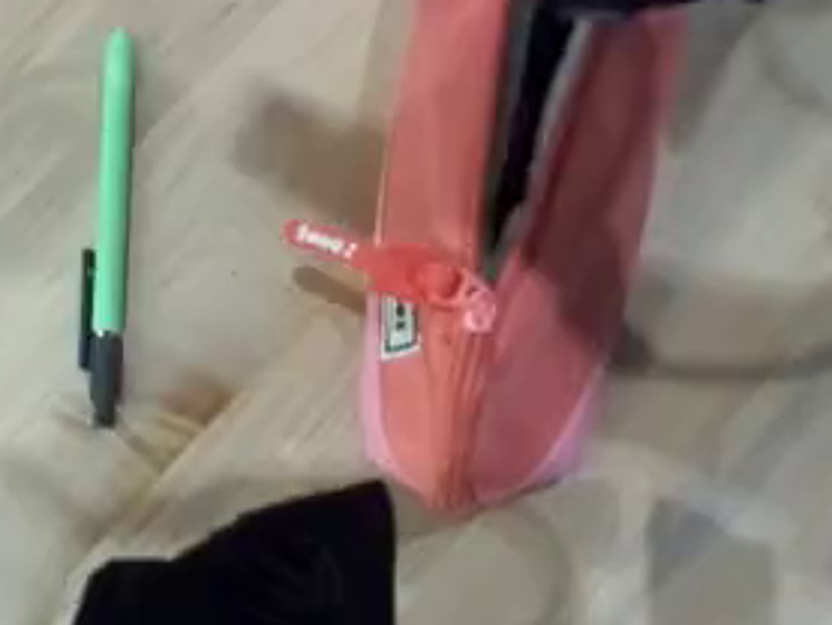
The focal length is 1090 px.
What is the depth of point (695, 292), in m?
0.402
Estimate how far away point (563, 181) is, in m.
0.322
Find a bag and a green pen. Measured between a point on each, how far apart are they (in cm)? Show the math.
Bag: at (497, 289), depth ≈ 31.0 cm
Green pen: at (103, 274), depth ≈ 38.3 cm
Difference across the image ≈ 13.2 cm
Depth difference = 38.3 - 31.0 = 7.3 cm
Total distance = √(difference across the image² + depth difference²) = √(13.2² + 7.3²) = 15.1 cm
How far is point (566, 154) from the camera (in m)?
0.322
